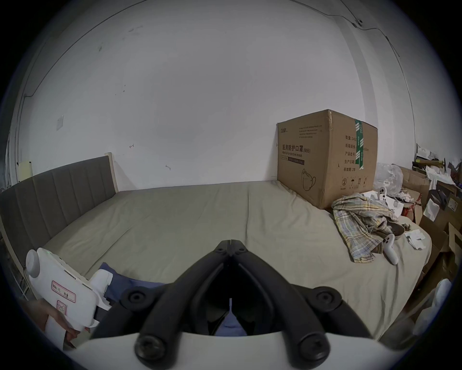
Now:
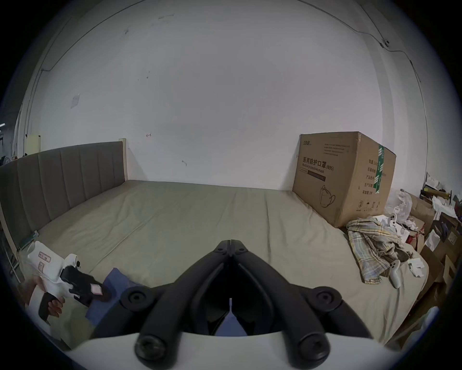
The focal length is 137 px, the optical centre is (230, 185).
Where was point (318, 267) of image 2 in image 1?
[299, 249]
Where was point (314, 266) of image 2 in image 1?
[294, 248]
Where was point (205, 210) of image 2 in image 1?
[188, 208]
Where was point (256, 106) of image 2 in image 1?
[229, 103]
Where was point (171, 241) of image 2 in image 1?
[155, 239]
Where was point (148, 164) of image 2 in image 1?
[135, 173]
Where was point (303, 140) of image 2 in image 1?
[280, 128]
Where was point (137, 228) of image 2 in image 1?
[127, 232]
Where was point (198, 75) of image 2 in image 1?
[170, 82]
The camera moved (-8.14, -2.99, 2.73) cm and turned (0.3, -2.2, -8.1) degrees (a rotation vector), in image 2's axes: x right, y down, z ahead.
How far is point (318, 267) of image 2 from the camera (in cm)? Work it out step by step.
In image 1: (299, 249)
Lens distortion: too large to triangulate
Depth by eye ≈ 32.6 cm
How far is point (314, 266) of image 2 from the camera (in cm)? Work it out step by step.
In image 1: (294, 248)
Lens distortion: too large to triangulate
Depth by eye ≈ 33.4 cm
